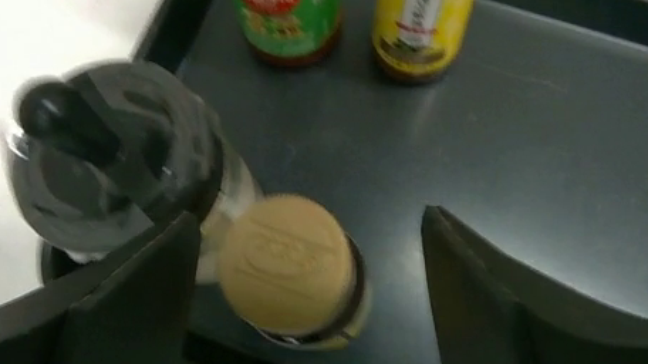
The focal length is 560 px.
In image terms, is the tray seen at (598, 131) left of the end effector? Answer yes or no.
No.
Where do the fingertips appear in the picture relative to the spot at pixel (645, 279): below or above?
Above.
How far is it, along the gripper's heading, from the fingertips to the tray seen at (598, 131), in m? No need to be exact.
0.10
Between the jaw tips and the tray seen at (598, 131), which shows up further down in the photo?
The jaw tips.
